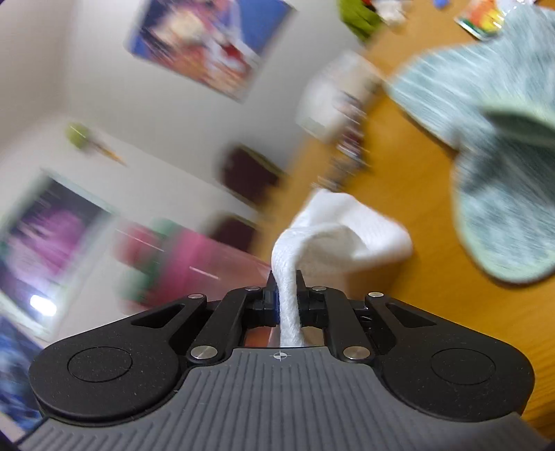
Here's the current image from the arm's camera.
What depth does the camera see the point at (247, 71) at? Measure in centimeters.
140.0 centimeters
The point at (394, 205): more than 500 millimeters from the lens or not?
No
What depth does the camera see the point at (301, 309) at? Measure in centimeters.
9.4 centimeters
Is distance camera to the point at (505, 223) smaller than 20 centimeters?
Yes
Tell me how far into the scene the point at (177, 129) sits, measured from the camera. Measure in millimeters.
1757 millimeters
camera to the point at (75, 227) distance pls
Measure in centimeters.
128.5 centimeters
